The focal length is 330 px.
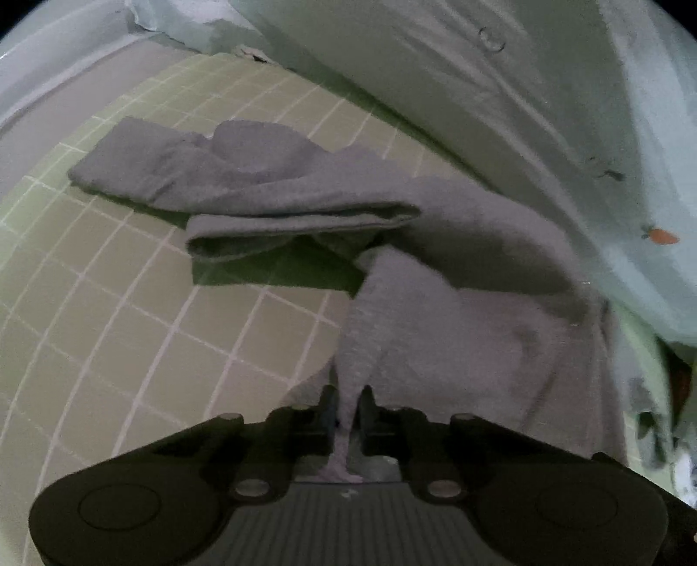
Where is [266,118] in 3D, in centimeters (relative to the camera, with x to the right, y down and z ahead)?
(-7.4, -18.0, 25.3)

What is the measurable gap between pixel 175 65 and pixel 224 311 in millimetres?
319

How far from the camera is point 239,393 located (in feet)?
0.528

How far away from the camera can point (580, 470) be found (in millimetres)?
54

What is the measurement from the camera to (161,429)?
0.137 meters

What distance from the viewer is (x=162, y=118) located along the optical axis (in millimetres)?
208

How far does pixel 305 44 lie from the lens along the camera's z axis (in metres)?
0.308

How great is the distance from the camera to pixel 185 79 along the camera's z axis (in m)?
0.242

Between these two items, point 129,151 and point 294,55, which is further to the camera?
point 294,55

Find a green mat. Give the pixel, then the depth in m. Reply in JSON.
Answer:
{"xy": [130, 327], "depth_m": 0.150}

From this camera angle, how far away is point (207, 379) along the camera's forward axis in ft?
0.516

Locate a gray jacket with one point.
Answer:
[458,304]

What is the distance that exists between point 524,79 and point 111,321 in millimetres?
424

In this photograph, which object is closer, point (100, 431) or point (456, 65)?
point (100, 431)

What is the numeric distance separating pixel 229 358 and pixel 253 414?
3.3 centimetres

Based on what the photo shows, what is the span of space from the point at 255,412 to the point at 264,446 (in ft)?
0.305

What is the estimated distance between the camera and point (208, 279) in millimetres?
180

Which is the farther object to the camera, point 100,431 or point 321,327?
point 321,327

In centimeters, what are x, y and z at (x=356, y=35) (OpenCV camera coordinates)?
(1.3, -32.7, 27.4)
